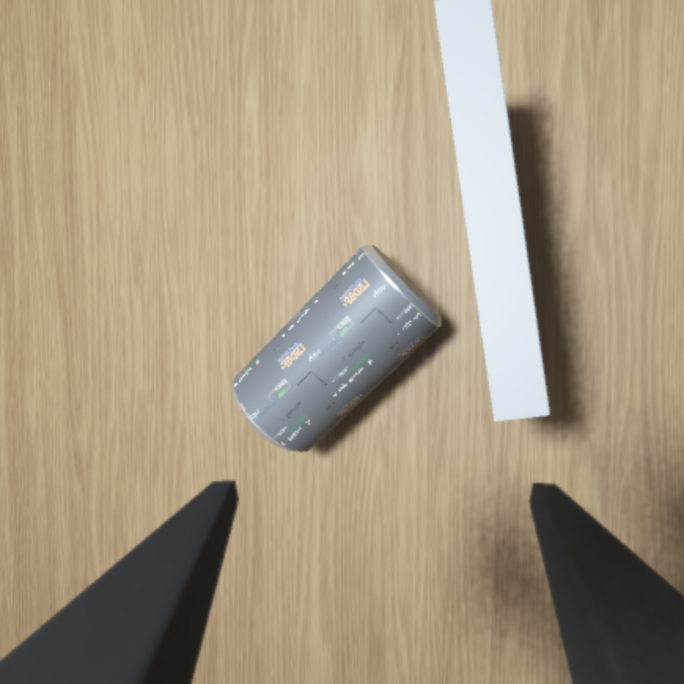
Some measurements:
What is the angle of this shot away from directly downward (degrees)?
18
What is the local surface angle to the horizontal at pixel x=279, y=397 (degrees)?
4
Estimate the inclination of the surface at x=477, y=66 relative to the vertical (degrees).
90
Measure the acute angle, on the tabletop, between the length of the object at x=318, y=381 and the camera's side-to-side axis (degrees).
43
